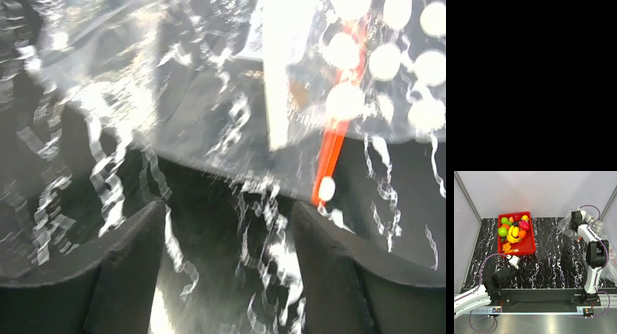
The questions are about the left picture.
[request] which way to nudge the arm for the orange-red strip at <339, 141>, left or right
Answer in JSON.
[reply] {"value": "right"}
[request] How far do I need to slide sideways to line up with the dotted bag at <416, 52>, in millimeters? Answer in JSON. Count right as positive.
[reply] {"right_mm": 162}
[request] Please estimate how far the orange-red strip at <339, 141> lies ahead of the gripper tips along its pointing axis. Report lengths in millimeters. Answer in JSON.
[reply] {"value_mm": 116}
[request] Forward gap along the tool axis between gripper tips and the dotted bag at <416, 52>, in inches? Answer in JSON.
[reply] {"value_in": 7.0}
